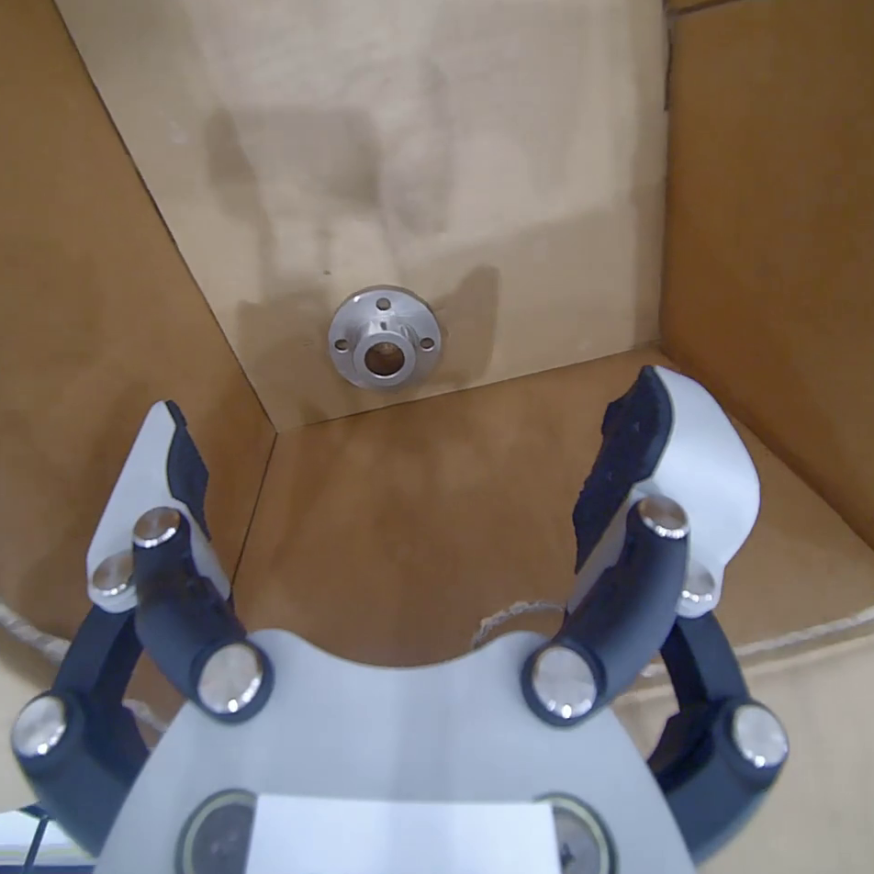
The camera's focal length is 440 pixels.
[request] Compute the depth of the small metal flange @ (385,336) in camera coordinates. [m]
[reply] 0.20
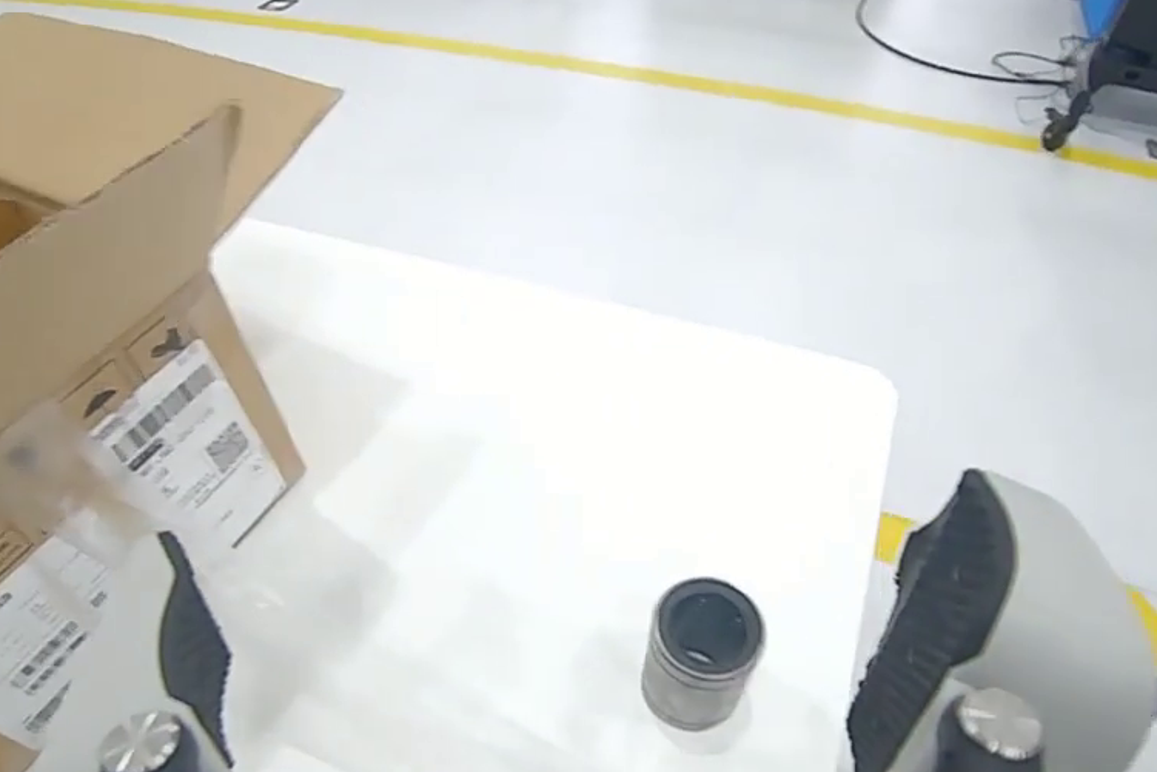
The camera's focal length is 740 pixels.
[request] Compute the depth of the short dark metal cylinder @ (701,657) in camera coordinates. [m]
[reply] 0.33
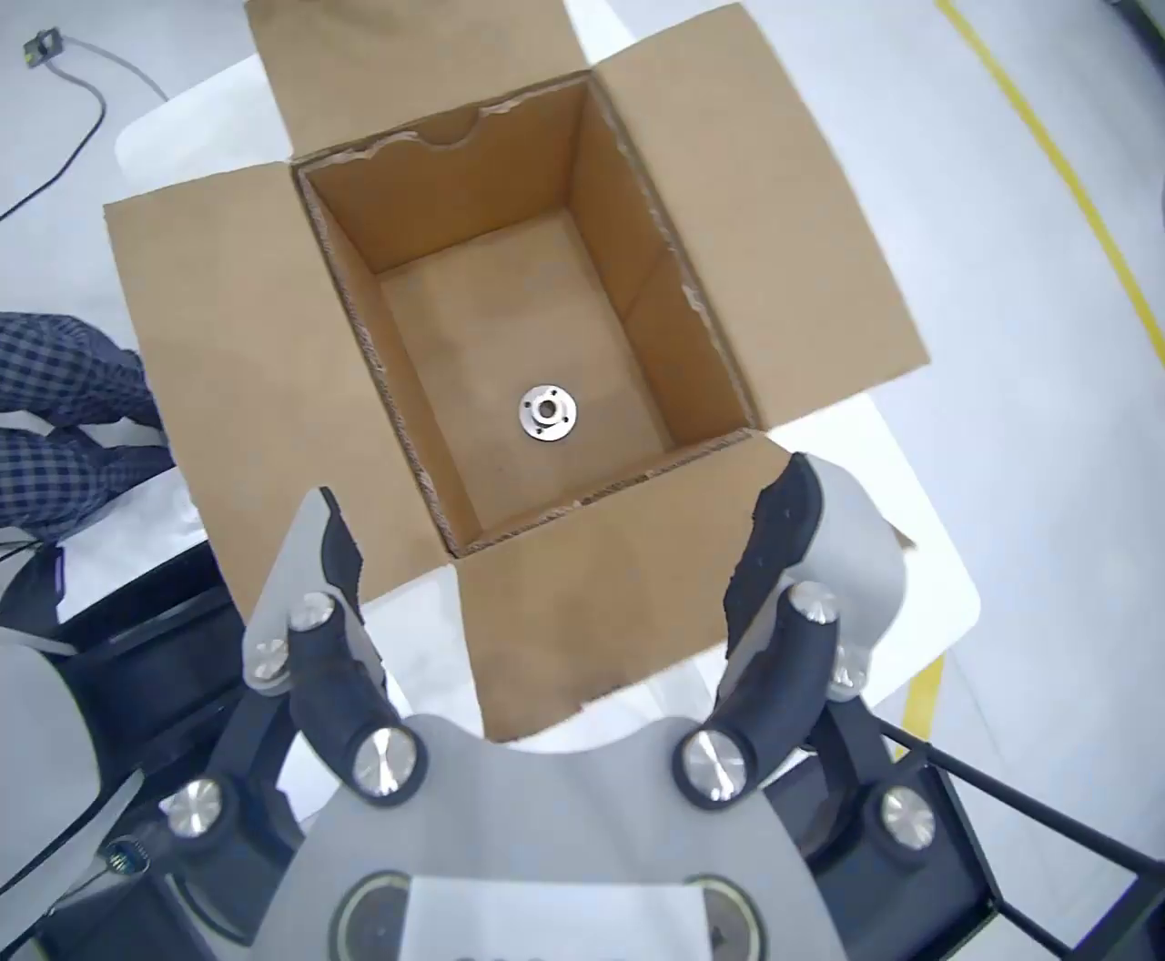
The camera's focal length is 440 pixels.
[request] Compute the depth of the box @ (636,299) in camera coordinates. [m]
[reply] 0.40
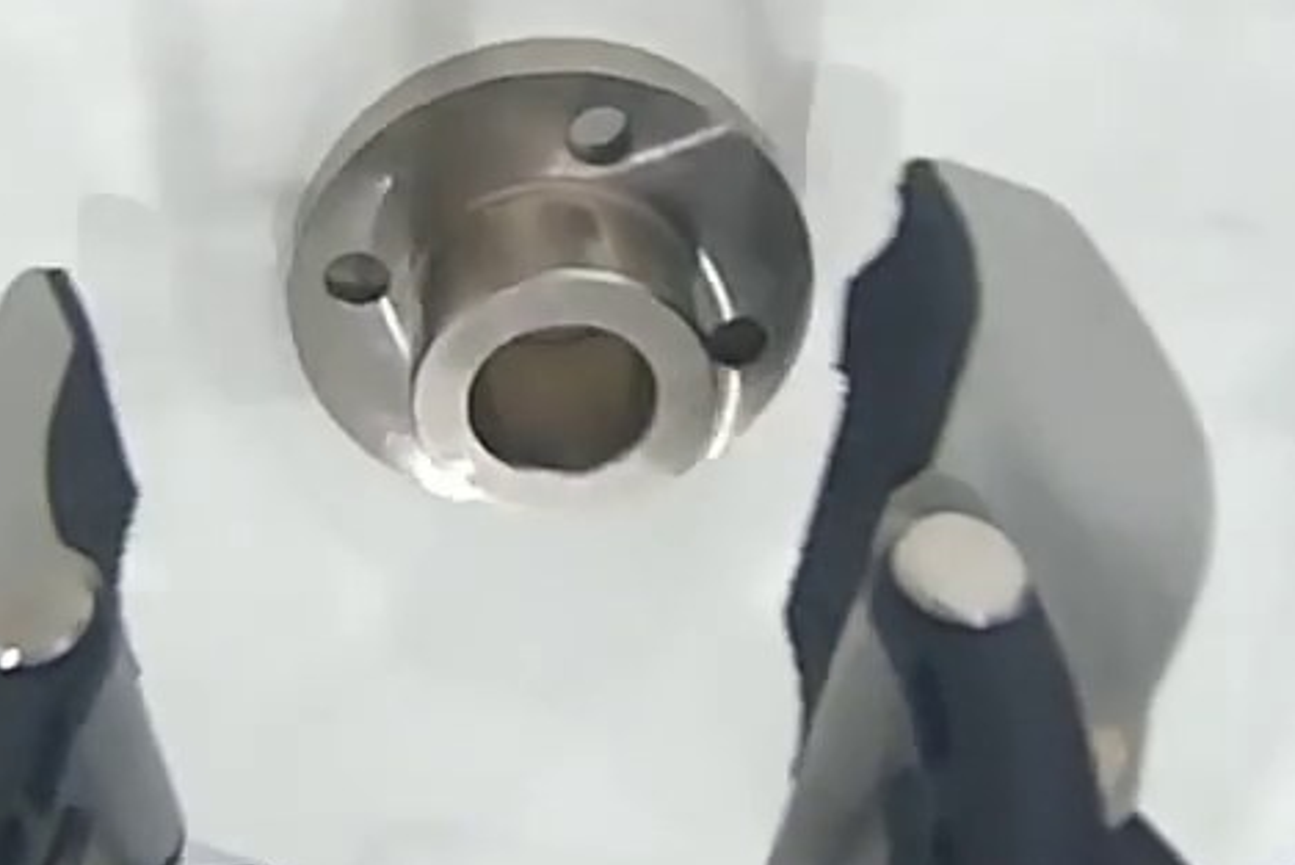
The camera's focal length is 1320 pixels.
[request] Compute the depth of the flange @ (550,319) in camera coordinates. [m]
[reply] 0.12
